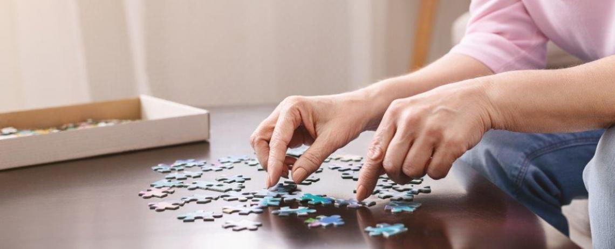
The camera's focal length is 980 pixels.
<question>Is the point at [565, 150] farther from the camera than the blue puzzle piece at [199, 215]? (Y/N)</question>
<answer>Y</answer>
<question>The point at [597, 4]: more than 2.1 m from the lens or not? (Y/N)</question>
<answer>N</answer>
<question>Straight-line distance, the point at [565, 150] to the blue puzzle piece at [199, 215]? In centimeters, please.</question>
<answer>approx 65.0 cm</answer>
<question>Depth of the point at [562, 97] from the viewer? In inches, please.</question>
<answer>That's 47.3 in.</answer>
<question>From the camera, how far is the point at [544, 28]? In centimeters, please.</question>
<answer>Looks like 161.3 cm.</answer>
